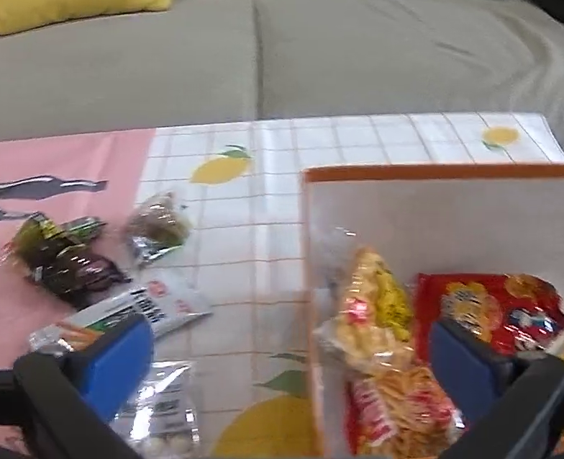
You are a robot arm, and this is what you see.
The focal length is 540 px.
Query: Which of the yellow snack bag at 373,309 and the spot at pixel 357,65 is at the greater distance from the camera? Reply in plain English. (Use 'not visible' if it's out of view.)
Result: The spot at pixel 357,65.
Query: Give the depth of the red packet at 499,305 relative to the camera. Answer in inches. No need to be exact. Reply in plain English. (Use 'not visible' if it's out of view.)
Result: 14 inches or so.
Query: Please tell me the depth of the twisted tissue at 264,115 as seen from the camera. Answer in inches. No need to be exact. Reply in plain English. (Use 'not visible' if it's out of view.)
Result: not visible
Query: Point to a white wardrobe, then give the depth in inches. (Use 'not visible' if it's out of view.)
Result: not visible
Query: If I'm looking through this camera, how far away is the beige sofa at 229,56 in inches? No need to be exact. Reply in plain English. (Use 'not visible' if it's out of view.)
Result: 33 inches from the camera.
